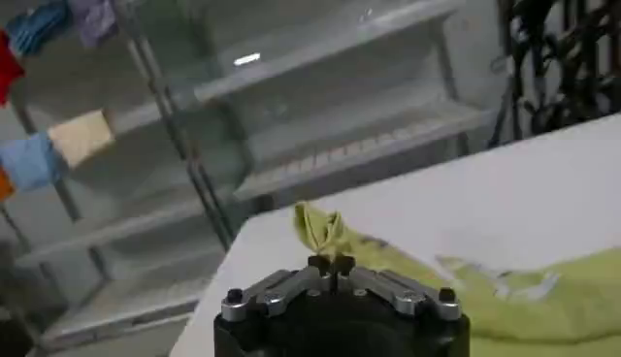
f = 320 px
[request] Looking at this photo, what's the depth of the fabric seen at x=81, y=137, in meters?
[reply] 1.086 meters
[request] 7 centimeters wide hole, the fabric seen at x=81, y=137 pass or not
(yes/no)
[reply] No
